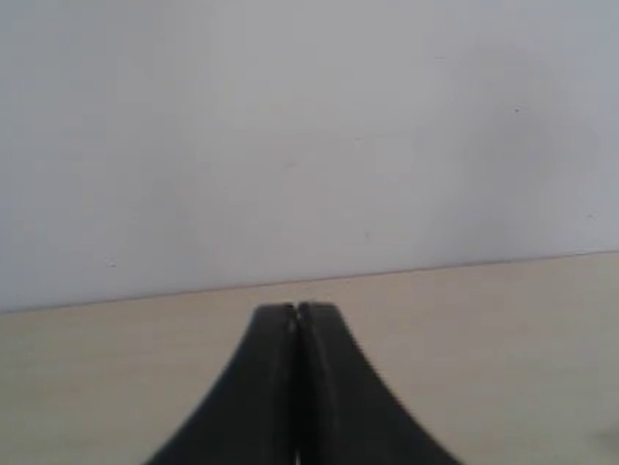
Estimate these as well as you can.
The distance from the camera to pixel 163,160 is 65.6cm.
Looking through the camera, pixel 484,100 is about 70.6cm away.
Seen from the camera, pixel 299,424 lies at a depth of 10.0cm.
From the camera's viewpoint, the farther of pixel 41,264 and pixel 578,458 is pixel 41,264.
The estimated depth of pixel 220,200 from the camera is 68.5cm.
